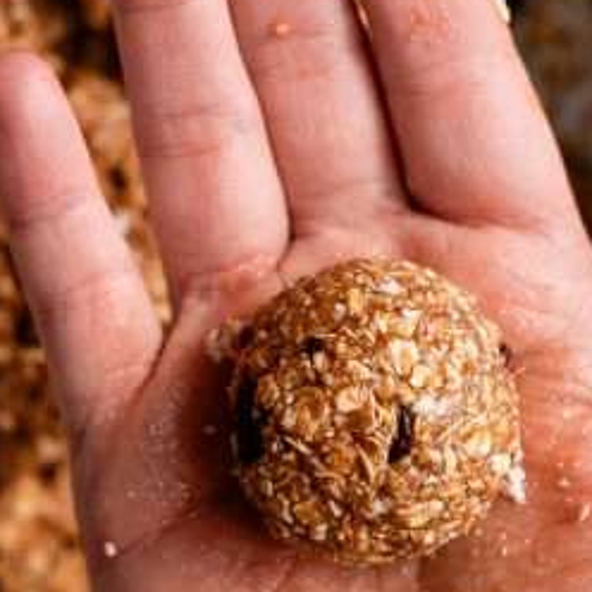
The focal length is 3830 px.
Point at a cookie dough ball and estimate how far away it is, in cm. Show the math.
Position in the image: (373, 411)
Edges: (328, 268), (421, 555)
Span in the image = sqrt((421 - 328)^2 + (555 - 268)^2) = 302 px
Physical span: about 4.1 cm
Distance from the camera = focal length * physical span / span in the image = 3830 * 4.1 / 302 = 52.0 cm
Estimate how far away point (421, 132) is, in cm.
55.9
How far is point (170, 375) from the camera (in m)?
0.55
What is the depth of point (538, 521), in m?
0.54
